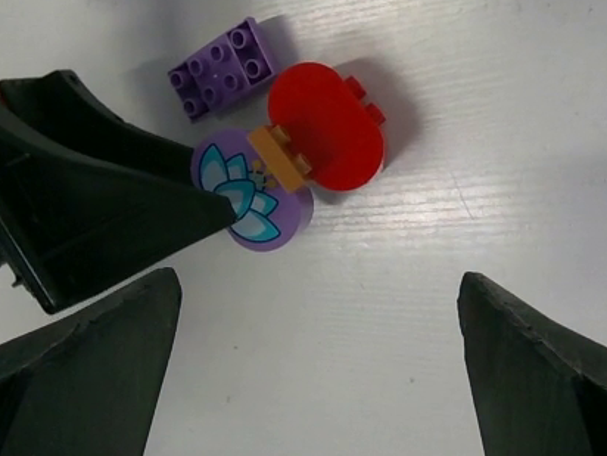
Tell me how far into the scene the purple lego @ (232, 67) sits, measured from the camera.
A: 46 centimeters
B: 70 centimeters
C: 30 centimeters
C
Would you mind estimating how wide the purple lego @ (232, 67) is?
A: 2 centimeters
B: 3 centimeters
B
